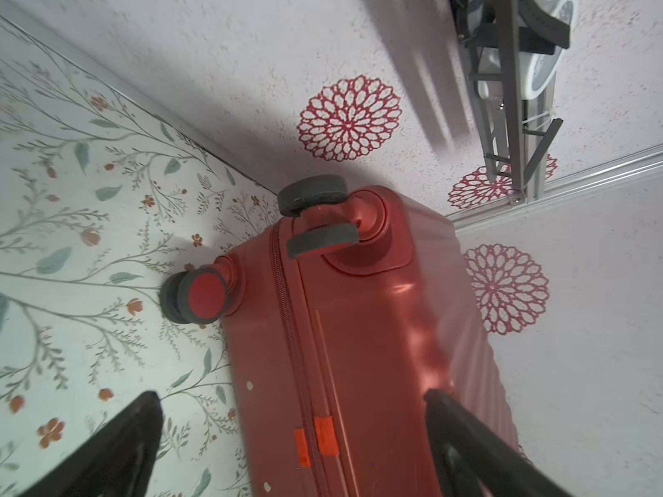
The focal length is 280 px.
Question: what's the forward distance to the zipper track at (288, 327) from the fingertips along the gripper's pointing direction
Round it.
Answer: 0.14 m

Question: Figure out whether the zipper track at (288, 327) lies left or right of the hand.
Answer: left

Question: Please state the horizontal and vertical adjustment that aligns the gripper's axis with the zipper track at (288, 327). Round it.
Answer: 0.01 m to the left / 0.10 m down

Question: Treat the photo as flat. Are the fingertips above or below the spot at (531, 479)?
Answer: above

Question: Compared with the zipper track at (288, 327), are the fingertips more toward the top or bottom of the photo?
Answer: bottom

